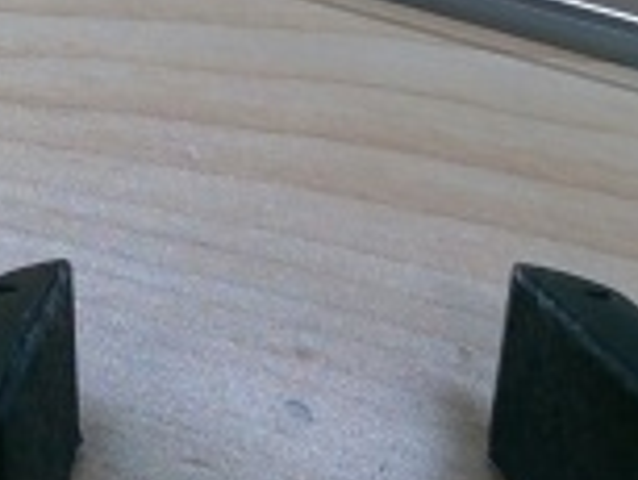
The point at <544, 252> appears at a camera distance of 12.6 cm.
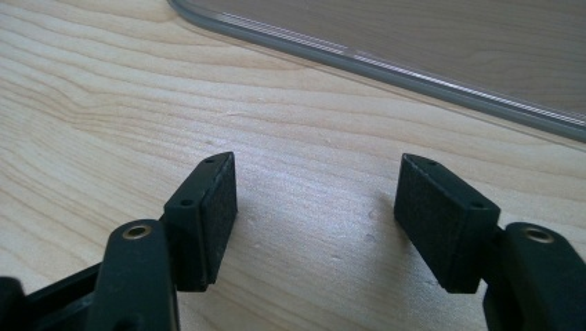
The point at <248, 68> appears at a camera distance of 14.1 cm.
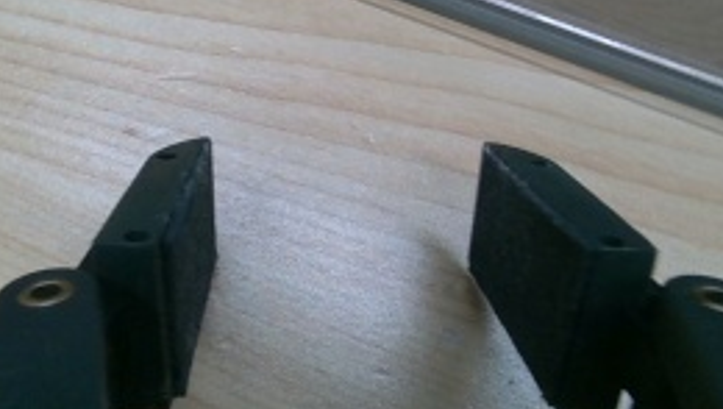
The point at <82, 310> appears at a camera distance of 5.9 cm.
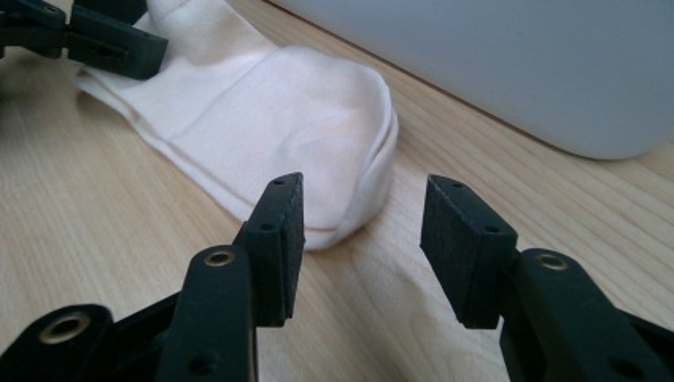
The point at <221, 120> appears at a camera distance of 15.6 cm.
